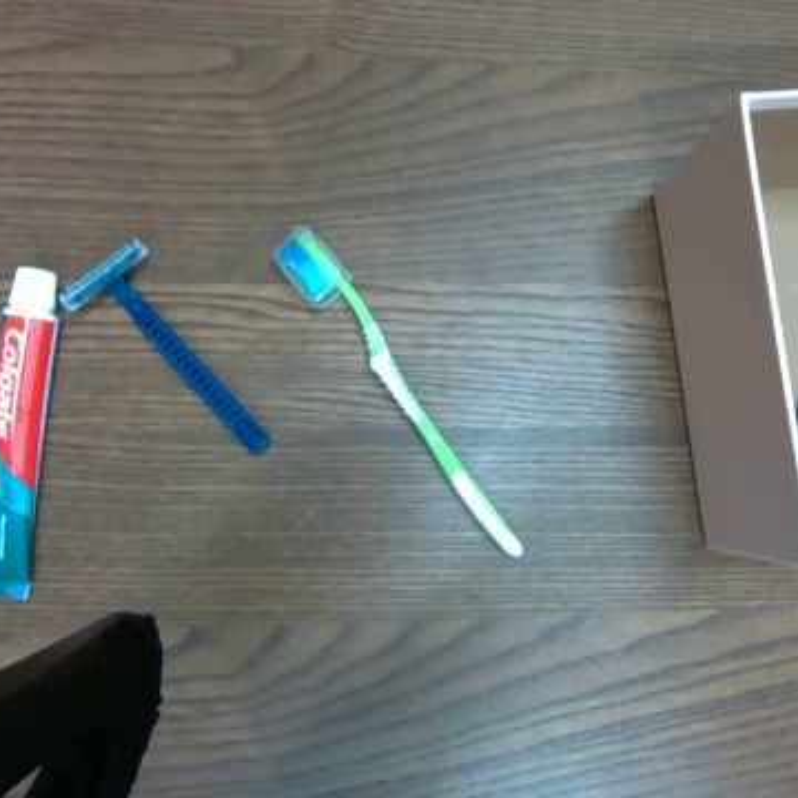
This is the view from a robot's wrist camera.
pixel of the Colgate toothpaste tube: (9, 431)
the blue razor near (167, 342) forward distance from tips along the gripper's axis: 23.9 cm.
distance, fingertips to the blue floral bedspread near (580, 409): No blue floral bedspread visible.
